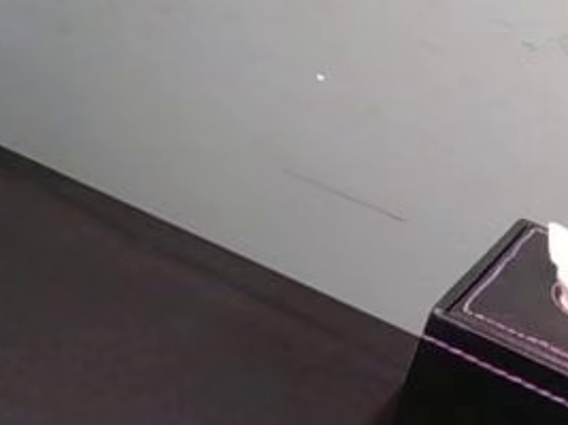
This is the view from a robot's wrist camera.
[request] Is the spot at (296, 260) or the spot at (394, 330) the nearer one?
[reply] spot at (394, 330)
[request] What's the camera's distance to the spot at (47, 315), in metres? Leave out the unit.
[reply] 0.393
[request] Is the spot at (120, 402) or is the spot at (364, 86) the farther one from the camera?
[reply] spot at (364, 86)
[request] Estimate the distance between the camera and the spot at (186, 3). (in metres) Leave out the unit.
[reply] 0.767
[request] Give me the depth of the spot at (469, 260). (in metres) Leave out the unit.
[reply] 0.694
